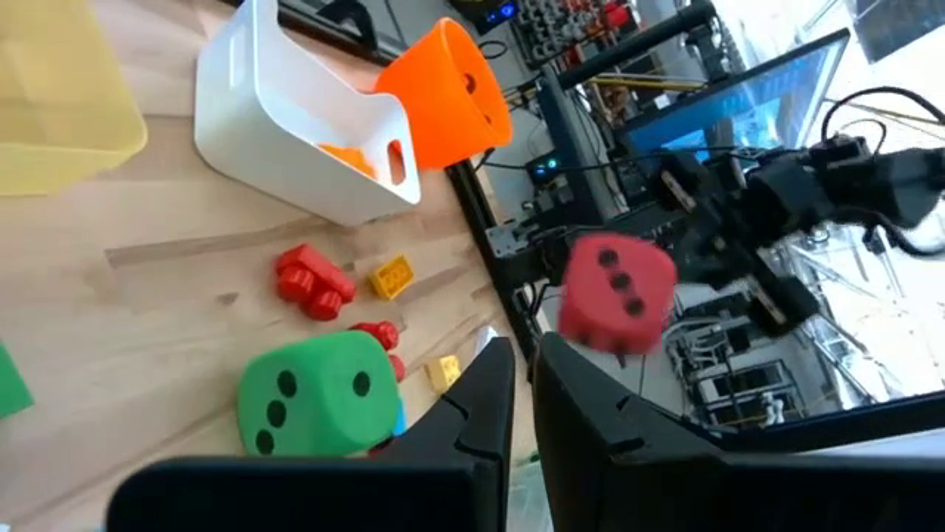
Suppose the image is rotated 180 degrees. Which of the green die located at (316,411) or the red block located at (303,257) would end up nearer the top edge?
Answer:
the green die
Which side of the green die located at (316,411) do I put my fingers on to slide it closer to the gripper, right or left, in the camera view?
Answer:
left
To grab the green die located at (316,411), should the gripper head left or right in the camera's view?
Answer:
left
